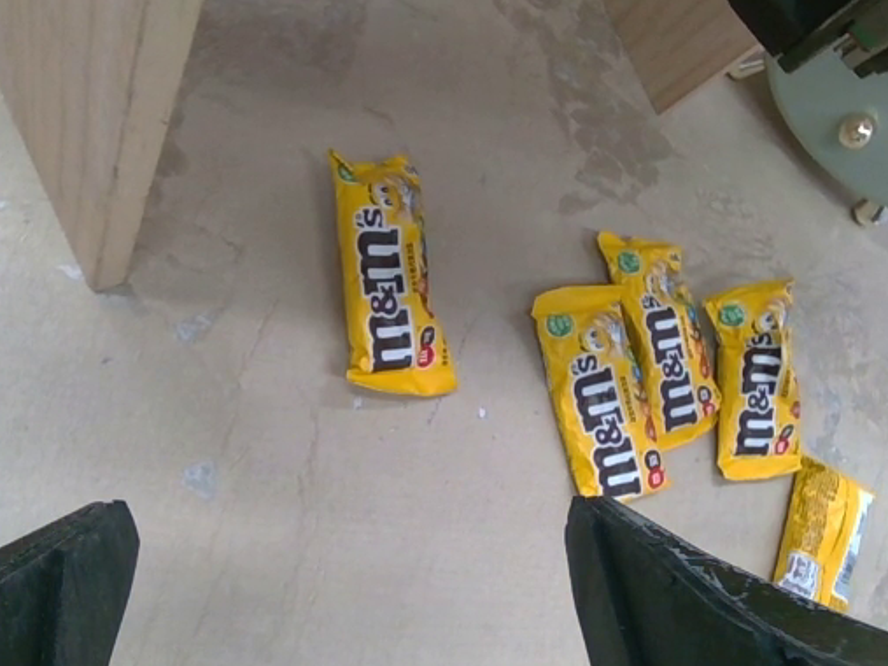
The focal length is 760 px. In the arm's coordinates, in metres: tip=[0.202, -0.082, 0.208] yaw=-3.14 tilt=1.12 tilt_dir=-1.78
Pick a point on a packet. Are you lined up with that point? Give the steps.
Packet: at (398, 342)
Going straight down, the gripper lands at: (186, 551)
Offset right in the image ≈ 0.090 m
Offset up in the image ≈ 0.100 m
Image right, in the arm's axes = (cos(yaw), sin(yaw)) = (cos(-3.14), sin(-3.14)) = (-1.000, -0.002)
Image up, in the arm's axes = (-sin(yaw), cos(yaw)) = (0.002, -1.000)
Move = offset right × image right + offset up × image up = 0.090 × (-1.000, -0.002) + 0.100 × (0.002, -1.000) = (-0.090, -0.100) m
Target = tip + move = (0.202, -0.082) + (-0.090, -0.100) = (0.112, -0.182) m
Distance to move = √((-0.090)² + (-0.100)²) = 0.135 m
Lined up (within 0.02 m)? 0.135 ≥ 0.02, so no
